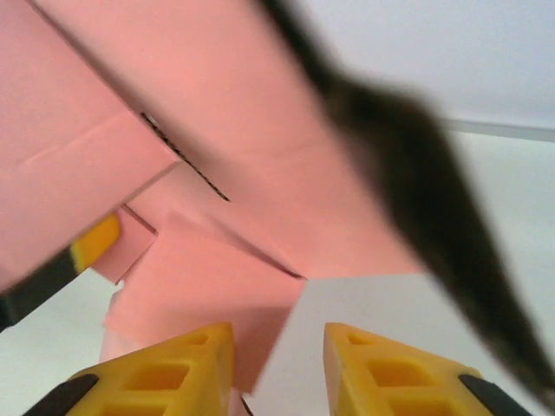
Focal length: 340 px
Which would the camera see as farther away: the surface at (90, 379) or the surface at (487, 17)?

The surface at (487, 17).

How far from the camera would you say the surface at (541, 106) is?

Approximately 390 millimetres.

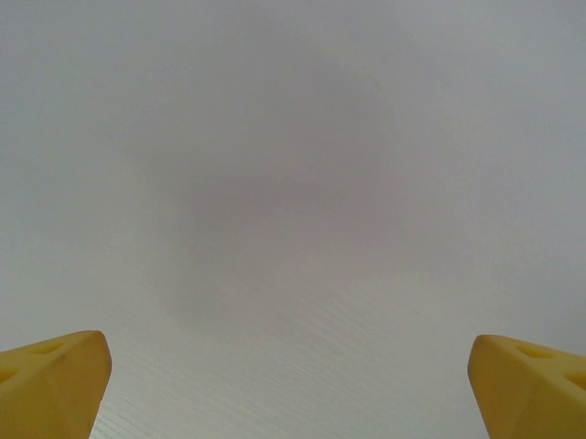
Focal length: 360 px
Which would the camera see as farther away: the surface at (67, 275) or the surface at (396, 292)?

The surface at (396, 292).

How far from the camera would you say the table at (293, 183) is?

Approximately 200 millimetres.

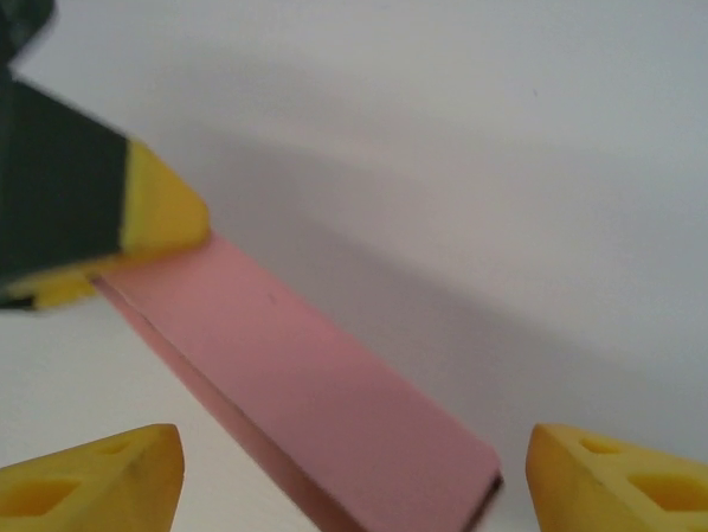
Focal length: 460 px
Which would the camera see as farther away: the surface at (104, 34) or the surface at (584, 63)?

The surface at (104, 34).

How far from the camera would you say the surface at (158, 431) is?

Approximately 84 millimetres.

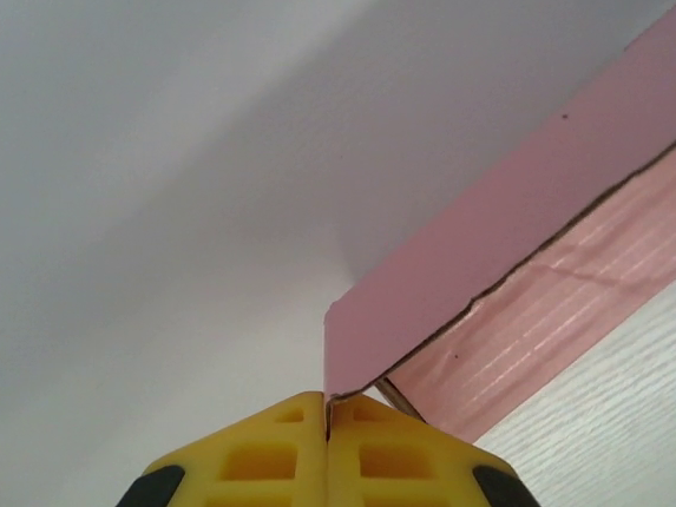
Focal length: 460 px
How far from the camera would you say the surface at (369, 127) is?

Approximately 207 millimetres.

